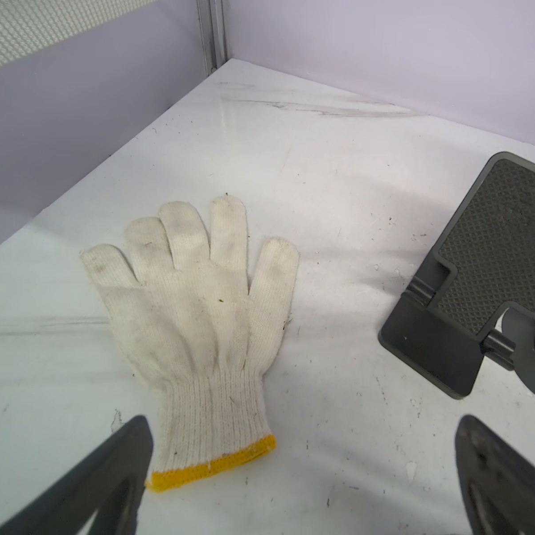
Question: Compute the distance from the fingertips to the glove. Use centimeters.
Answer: 13.7 cm

